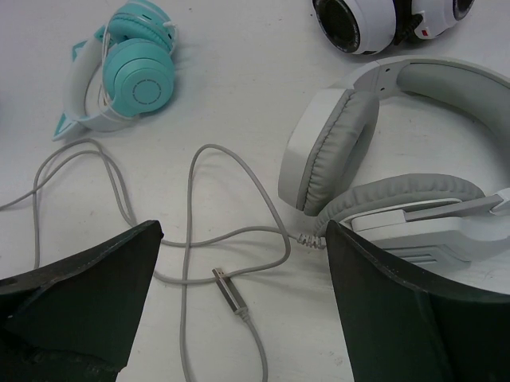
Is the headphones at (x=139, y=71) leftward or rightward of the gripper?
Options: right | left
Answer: left
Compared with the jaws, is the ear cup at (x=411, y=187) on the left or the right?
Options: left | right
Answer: right
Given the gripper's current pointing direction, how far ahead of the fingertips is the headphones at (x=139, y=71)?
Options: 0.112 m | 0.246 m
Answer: 0.246 m
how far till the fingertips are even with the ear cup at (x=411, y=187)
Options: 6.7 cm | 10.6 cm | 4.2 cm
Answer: 4.2 cm
